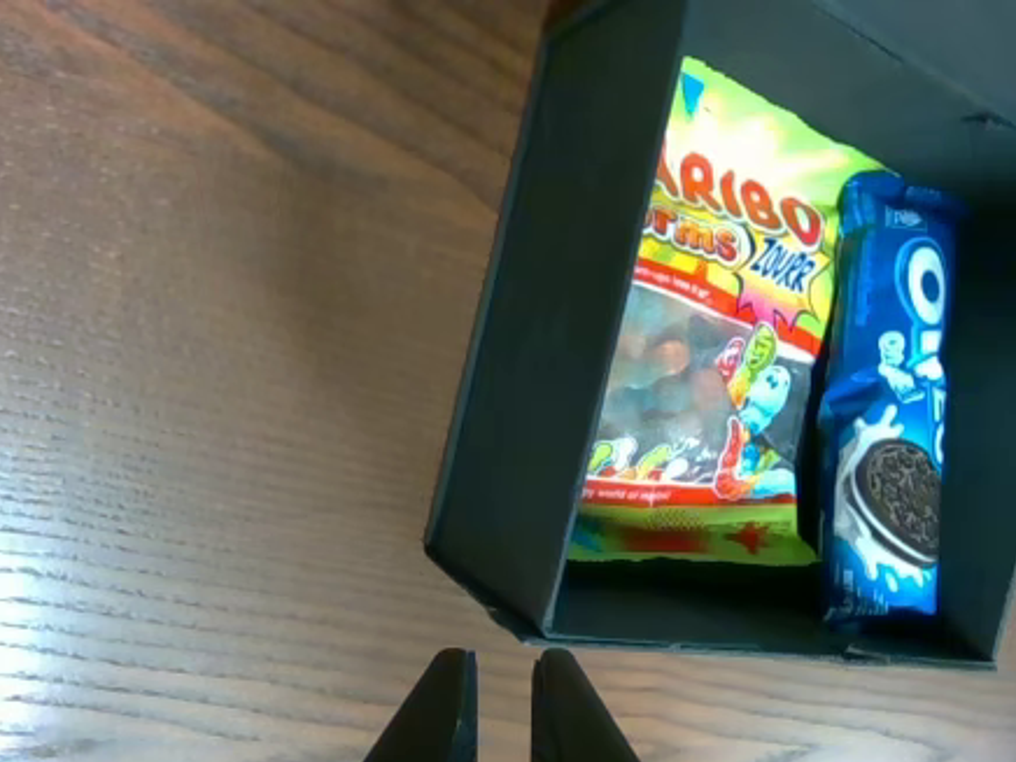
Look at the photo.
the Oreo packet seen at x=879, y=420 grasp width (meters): 0.05
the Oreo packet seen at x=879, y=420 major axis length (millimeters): 169
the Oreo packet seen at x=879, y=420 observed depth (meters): 0.29
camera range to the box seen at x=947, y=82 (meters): 0.23
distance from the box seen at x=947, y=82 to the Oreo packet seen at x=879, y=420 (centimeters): 12
